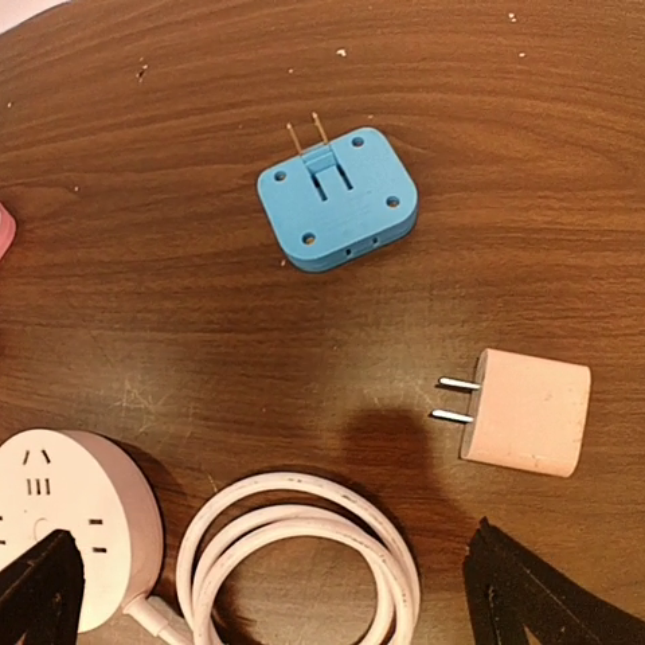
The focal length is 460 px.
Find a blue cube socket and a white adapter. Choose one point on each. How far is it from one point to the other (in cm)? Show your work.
Blue cube socket: pixel (339, 200), depth ≈ 19.3 cm
White adapter: pixel (50, 480), depth ≈ 18.4 cm
Difference across the image ≈ 18.1 cm
Depth difference = 19.3 - 18.4 = 0.9 cm
Distance = √(difference across the image² + depth difference²) = √(18.1² + 0.9²) = 18.1 cm
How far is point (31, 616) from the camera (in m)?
0.068
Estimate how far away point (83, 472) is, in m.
0.180
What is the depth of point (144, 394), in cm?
21.4
